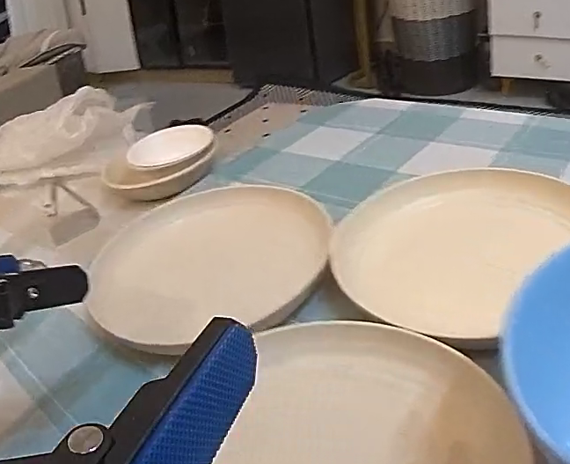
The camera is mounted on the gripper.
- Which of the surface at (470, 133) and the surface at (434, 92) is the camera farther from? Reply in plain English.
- Between the surface at (470, 133) and the surface at (434, 92), the object deeper in the scene is the surface at (434, 92).
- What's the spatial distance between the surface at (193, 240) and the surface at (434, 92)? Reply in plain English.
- The actual distance between the surface at (193, 240) and the surface at (434, 92) is close to 191.6 centimeters.
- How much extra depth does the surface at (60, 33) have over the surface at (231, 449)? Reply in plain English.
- From the viewpoint, the surface at (60, 33) is farther than the surface at (231, 449) by approximately 166.1 centimeters.
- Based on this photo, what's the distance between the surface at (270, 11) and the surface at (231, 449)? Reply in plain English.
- distance from the surface at (270, 11) to the surface at (231, 449) is roughly 239.6 centimeters
